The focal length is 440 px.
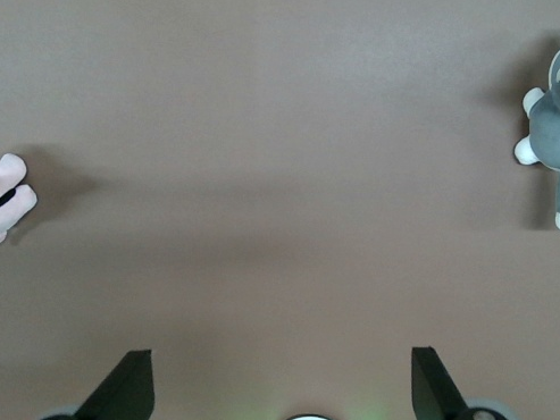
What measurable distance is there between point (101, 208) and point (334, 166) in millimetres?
371

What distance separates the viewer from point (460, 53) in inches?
23.90

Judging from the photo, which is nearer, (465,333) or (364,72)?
(364,72)

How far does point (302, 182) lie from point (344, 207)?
7.5 cm

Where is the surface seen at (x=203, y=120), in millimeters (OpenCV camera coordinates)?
(-113, -134, 664)

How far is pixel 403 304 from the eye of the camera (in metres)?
0.70

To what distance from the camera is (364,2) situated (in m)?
0.60

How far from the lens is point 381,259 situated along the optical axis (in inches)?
27.06

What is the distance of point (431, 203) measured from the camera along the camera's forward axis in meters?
0.66

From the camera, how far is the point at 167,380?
772 millimetres

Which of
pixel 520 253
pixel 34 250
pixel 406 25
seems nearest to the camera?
pixel 406 25

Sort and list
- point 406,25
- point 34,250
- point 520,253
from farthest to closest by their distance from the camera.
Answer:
point 34,250
point 520,253
point 406,25

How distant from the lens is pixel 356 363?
733mm

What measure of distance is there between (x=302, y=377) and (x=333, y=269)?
199mm

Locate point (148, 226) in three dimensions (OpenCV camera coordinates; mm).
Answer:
(-207, 25, 711)

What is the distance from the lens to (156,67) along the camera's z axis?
65.4cm

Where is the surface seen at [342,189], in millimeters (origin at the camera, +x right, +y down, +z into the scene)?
(96, -32, 668)

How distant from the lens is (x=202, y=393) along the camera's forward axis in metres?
0.77

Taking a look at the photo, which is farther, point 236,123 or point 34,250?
point 34,250

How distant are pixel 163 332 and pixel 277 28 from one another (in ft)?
1.69

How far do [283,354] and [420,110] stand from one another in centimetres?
45.0

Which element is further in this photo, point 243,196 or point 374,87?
point 243,196

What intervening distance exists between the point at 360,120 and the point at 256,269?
284 millimetres
